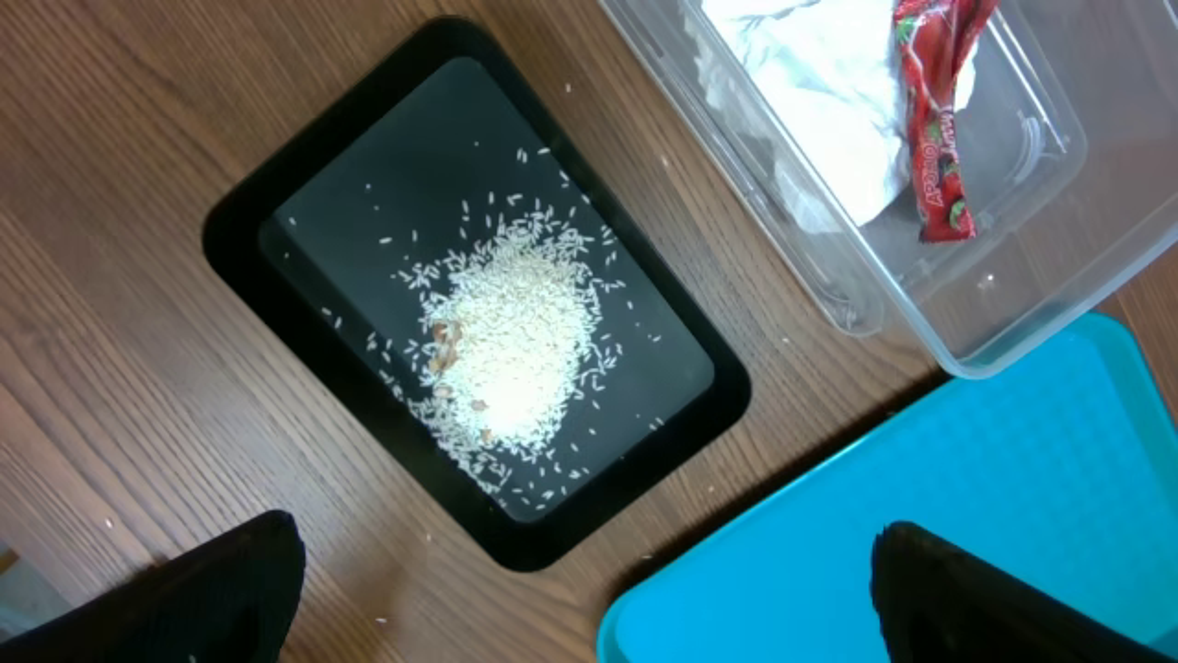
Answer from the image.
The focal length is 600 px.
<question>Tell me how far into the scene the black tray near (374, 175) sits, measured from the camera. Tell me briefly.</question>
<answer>Around 34.3cm.</answer>
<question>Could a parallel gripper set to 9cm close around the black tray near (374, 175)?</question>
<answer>No.</answer>
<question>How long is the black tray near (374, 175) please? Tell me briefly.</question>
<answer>Looks like 29.5cm.</answer>
